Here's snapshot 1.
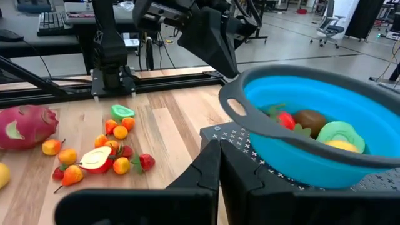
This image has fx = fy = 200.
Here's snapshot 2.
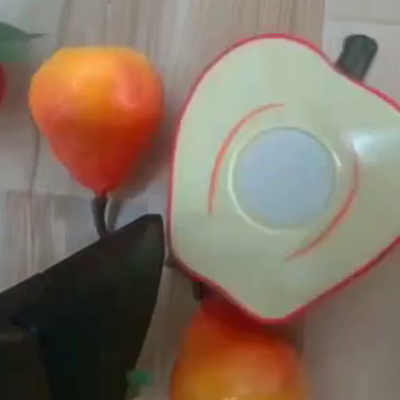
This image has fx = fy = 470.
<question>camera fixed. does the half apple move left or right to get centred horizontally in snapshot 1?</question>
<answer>right</answer>
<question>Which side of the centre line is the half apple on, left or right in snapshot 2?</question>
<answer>right</answer>
